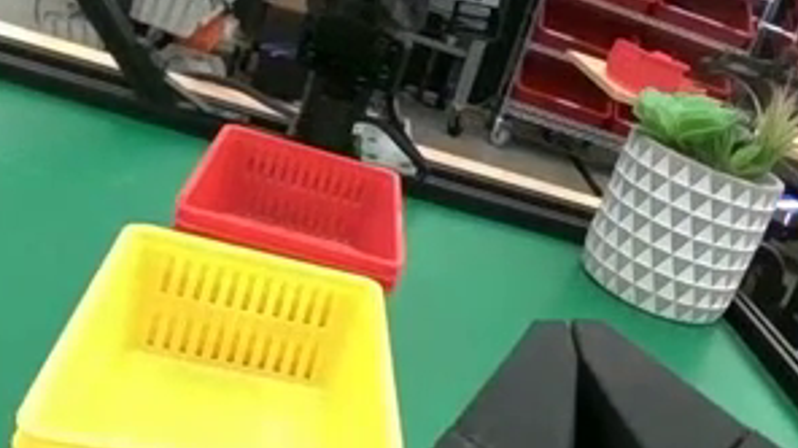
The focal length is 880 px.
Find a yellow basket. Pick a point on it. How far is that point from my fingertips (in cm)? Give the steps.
Where the fingertips would meet: pixel (568, 354), depth ~ 10.9 cm
Yellow basket: pixel (211, 406), depth ~ 35.7 cm
Forward = object depth - fingertip depth = 35.7 - 10.9 = 24.8 cm
Right of the fingertips ~ -12.2 cm
Down from the fingertips ~ 6.4 cm
Straight-line distance = sqrt(forward**2 + right**2 + down**2) = sqrt(24.8**2 + (-12.2)**2 + 6.4**2) = 28.4 cm
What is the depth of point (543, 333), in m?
0.100
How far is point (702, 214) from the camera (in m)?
0.634
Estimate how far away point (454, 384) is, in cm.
47.1
